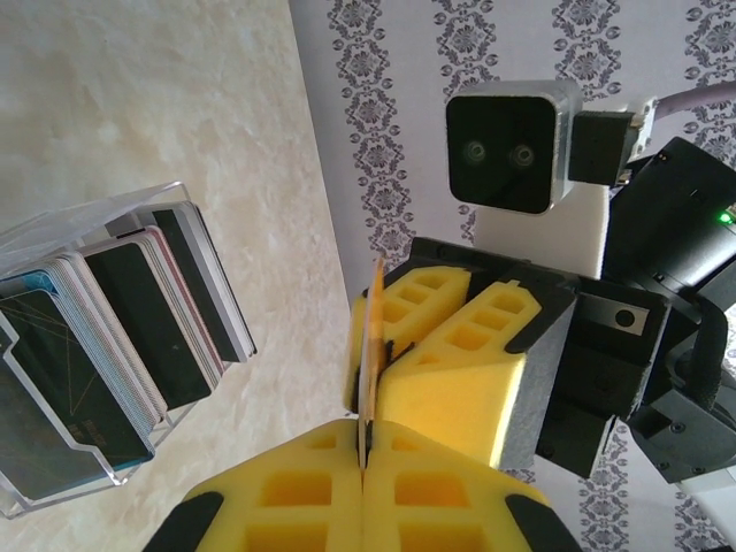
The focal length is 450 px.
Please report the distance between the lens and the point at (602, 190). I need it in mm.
Approximately 161 mm
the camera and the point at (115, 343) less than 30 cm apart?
Yes
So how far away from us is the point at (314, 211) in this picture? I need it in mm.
Approximately 568 mm
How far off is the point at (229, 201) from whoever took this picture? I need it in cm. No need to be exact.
Approximately 38 cm
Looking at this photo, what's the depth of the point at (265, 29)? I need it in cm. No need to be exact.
Approximately 48 cm
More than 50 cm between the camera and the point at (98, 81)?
No
